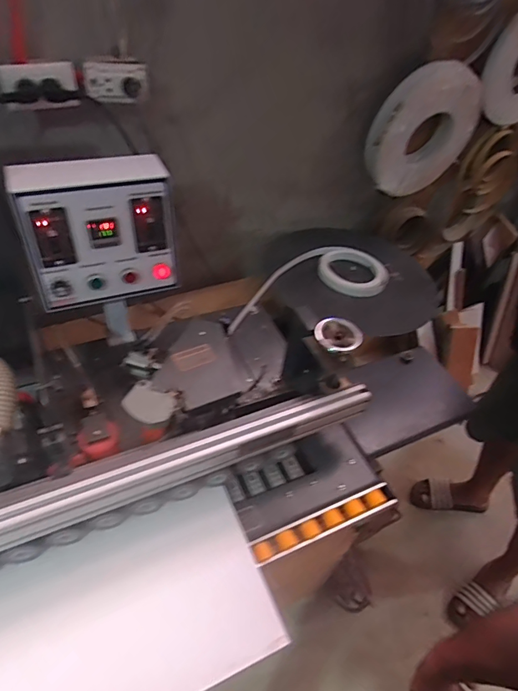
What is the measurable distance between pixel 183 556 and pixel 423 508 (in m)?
1.076

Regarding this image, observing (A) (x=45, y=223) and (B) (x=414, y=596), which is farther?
(B) (x=414, y=596)

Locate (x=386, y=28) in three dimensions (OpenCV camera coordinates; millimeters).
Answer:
(273, -678, 940)

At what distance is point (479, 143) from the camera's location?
4.096 feet

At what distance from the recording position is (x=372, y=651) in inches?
48.50

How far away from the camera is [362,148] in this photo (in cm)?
117.3

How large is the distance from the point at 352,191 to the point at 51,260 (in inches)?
34.26

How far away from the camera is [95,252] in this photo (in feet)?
2.493

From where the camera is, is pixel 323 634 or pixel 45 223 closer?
pixel 45 223

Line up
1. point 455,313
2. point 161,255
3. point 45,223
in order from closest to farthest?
point 45,223, point 161,255, point 455,313

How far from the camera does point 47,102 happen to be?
0.751 metres

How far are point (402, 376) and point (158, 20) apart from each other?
837mm

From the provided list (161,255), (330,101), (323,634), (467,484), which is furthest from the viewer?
(467,484)

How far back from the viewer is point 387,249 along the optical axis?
1262mm

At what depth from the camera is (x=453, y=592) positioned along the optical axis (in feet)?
4.292

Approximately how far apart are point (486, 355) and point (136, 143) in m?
1.728

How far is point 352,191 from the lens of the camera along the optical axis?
4.169ft

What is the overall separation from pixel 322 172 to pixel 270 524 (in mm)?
918

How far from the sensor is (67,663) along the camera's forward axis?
1.895 ft

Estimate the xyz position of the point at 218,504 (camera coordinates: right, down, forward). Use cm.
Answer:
(-6.5, 25.7, 71.1)

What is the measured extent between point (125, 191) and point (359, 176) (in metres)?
0.752

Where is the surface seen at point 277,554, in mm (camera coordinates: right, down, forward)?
(29, 333, 703)

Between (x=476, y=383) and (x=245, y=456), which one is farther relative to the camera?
(x=476, y=383)
